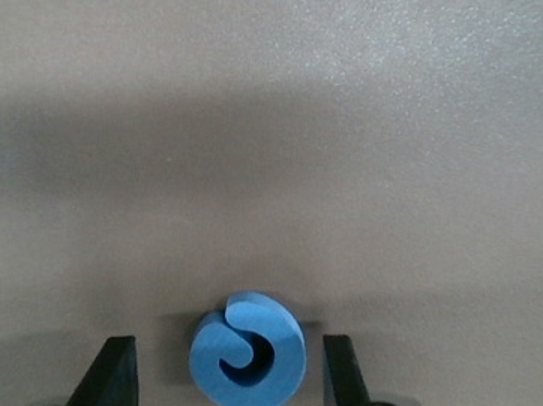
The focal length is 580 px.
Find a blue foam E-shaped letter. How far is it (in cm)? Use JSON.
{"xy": [248, 352], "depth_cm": 15.8}
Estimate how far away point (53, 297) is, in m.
0.17
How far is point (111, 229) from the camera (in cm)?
16.2
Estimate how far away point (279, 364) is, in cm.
15.8
